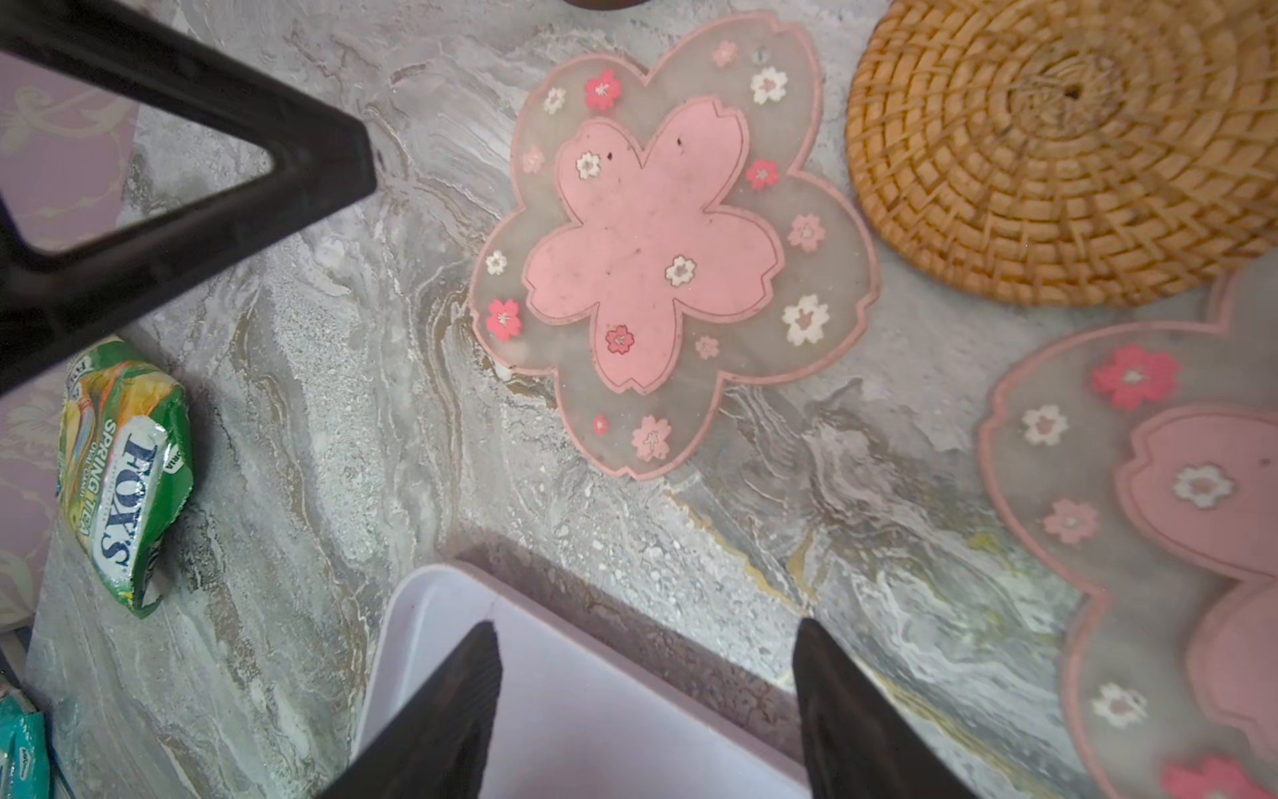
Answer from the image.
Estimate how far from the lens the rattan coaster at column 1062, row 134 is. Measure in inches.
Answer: around 4.6 inches
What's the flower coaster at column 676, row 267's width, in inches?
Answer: around 5.8 inches
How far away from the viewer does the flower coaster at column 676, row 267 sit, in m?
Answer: around 0.161 metres
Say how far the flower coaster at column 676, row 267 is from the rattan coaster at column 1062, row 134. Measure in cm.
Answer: around 10.9 centimetres
